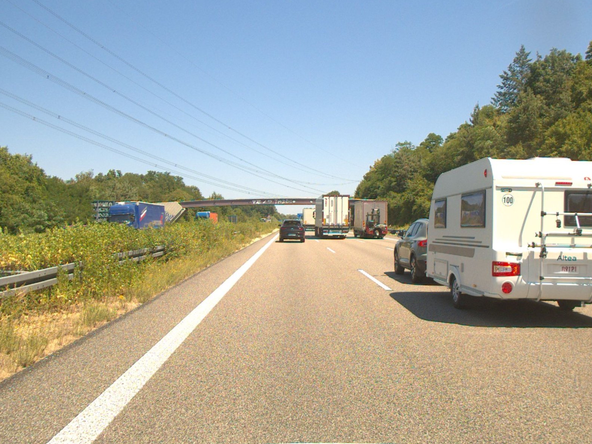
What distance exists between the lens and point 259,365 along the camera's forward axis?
21.4ft

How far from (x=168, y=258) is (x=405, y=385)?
14951 millimetres

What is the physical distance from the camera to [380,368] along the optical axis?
643cm

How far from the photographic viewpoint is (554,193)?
26.3 feet

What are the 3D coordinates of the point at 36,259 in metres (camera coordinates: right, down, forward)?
(-4.40, 0.60, 10.36)

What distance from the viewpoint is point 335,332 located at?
8.55 metres

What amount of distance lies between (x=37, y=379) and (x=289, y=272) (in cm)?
1314

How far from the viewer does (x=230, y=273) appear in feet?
58.8

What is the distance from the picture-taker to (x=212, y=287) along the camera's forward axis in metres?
14.2

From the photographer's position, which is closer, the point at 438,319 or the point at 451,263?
the point at 438,319

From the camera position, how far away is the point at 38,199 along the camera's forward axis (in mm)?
68461

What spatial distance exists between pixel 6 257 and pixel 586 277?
876 centimetres

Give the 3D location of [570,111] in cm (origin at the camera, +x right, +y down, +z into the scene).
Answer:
(2149, -823, 4710)

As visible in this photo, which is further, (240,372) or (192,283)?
(192,283)

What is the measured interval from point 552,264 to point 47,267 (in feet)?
27.1

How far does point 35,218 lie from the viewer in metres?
66.4

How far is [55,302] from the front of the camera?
11154 millimetres

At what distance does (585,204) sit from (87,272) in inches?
332

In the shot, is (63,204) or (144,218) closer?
(144,218)

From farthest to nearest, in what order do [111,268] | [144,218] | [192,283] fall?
[144,218]
[192,283]
[111,268]

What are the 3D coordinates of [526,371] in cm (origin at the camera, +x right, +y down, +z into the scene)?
(240, 149, 631)

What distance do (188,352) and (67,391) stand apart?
1.86 m

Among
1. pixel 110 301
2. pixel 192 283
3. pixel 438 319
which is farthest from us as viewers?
pixel 192 283
